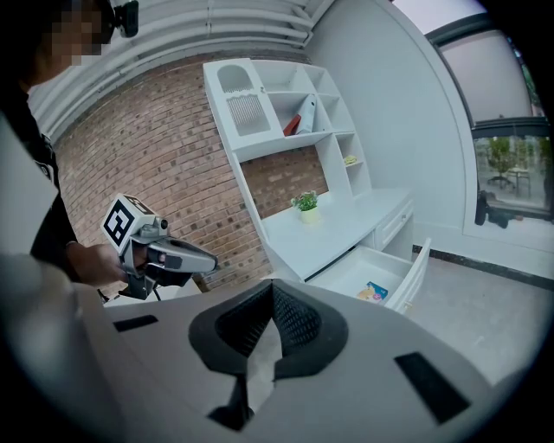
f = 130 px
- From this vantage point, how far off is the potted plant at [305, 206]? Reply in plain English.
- From the lens, the potted plant at [305, 206] is about 29.8 inches away.
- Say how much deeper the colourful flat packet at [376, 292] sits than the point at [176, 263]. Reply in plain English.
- Relative to the point at [176, 263], the colourful flat packet at [376, 292] is further back by 8.3 inches.
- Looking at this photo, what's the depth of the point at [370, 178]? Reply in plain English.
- The distance between the lens and the point at [370, 178] is 37.8 inches.
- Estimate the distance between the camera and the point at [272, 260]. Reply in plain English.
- The scene depth at the point at [272, 260] is 32.0 inches.
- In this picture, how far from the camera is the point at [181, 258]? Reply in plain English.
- Relative to the camera, the point at [181, 258] sits at a depth of 6.3 inches.
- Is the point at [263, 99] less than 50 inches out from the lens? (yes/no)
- Yes.
